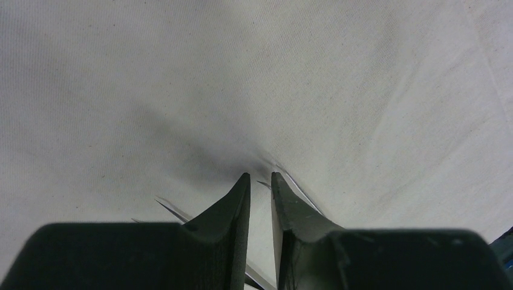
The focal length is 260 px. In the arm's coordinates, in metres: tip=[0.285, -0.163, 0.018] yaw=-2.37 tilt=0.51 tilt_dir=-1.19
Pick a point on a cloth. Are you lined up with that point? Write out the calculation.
Cloth: pixel (166, 95)
Going straight down, the gripper lands at: (259, 176)
Gap right in the picture ≈ -0.045 m
Gap up in the picture ≈ 0.050 m
Picture right, in the arm's axes = (cos(yaw), sin(yaw)) = (cos(-2.37), sin(-2.37)) = (-0.717, -0.697)
Picture up, in the arm's axes = (-sin(yaw), cos(yaw)) = (0.697, -0.717)
Move = gap right × picture right + gap up × picture up = -0.045 × (-0.717, -0.697) + 0.050 × (0.697, -0.717) = (0.067, -0.004) m
Target = tip + move = (0.285, -0.163) + (0.067, -0.004) = (0.352, -0.167) m
Distance to move = √(0.067² + (-0.004)²) = 0.067 m
Lined up (within 0.02 m)? 0.067 ≥ 0.02, so no
